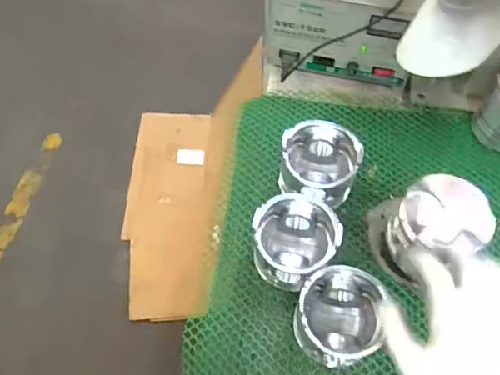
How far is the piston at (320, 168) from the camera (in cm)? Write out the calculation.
Edges: (281, 137), (362, 162)
True size ≈ 10.3 cm
Apparent size = √((362 − 281)² + (162 − 137)²) = 85 px
Focal length ≈ 480 px
Distance = focal length × true size ÷ apparent size = 480 × 10.3 ÷ 85 = 58.2 cm
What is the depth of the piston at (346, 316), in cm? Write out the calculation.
Edges: (340, 264), (340, 367)
True size ≈ 10.8 cm
Apparent size = 367 − 264 = 103 px
Distance = focal length × true size ÷ apparent size = 480 × 10.8 ÷ 103 = 50.3 cm
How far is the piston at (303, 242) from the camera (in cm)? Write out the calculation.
Edges: (296, 193), (296, 291)
True size ≈ 11.1 cm
Apparent size = 291 − 193 = 98 px
Distance = focal length × true size ÷ apparent size = 480 × 11.1 ÷ 98 = 54.4 cm
